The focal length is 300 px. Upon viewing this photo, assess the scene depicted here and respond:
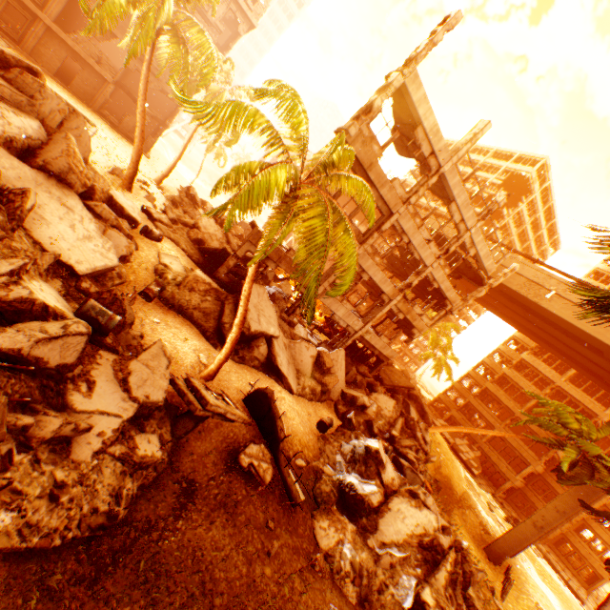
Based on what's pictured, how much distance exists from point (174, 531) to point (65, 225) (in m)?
8.70

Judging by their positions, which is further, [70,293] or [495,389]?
[495,389]

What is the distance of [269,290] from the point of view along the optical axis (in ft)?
54.5

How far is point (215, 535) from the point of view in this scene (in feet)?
22.1

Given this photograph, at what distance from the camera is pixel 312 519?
30.4ft

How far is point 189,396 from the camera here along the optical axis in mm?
7719

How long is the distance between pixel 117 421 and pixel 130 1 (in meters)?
18.5

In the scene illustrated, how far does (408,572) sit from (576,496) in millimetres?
22663

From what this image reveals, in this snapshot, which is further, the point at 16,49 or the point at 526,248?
the point at 526,248

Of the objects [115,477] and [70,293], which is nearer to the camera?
[115,477]

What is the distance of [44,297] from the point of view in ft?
19.2

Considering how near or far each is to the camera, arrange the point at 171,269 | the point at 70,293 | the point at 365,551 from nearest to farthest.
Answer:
the point at 70,293 < the point at 365,551 < the point at 171,269

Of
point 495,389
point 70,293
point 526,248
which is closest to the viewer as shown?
point 70,293

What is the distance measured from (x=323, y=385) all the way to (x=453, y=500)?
20.0 m

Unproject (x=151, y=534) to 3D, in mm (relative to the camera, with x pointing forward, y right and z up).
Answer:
(5891, -2973, -4427)

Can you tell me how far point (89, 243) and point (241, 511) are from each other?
8.93 metres

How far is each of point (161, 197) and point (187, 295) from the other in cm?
1085

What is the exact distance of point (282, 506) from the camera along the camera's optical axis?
342 inches

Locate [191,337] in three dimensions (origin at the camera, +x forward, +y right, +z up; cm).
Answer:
(1159, -433, -125)

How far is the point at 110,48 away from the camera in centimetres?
4216

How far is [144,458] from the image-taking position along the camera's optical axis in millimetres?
6457

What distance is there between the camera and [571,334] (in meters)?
27.5

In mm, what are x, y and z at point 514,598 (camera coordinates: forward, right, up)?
(21828, 14973, -20975)
